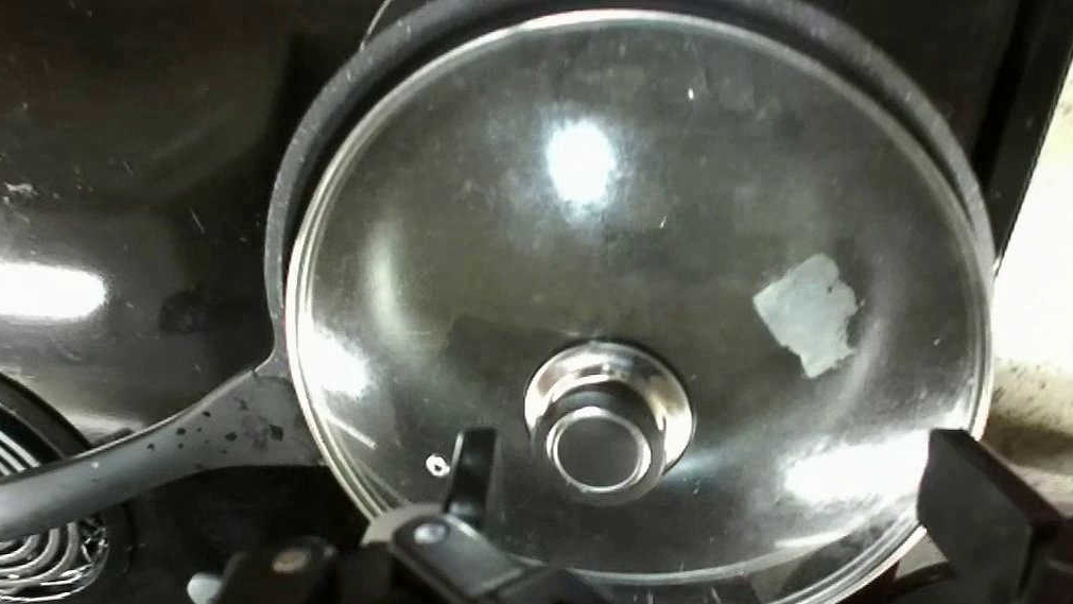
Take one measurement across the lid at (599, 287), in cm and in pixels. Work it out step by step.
True size ≈ 24.8 cm
Edge pixels: (320, 180), (963, 427)
Size in pixels = sqrt((963 - 320)^2 + (427 - 180)^2) = 689 px
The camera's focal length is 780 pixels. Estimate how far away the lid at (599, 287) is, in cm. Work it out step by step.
Distance from the camera = focal length * true size / size in pixels = 780 * 24.8 / 689 = 28.1 cm
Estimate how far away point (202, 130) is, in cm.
35.0
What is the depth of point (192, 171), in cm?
36.2
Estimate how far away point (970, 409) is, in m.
0.28
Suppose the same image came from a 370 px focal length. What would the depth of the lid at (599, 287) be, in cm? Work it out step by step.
Distance from the camera = focal length * true size / size in pixels = 370 * 24.8 / 689 = 13.3 cm
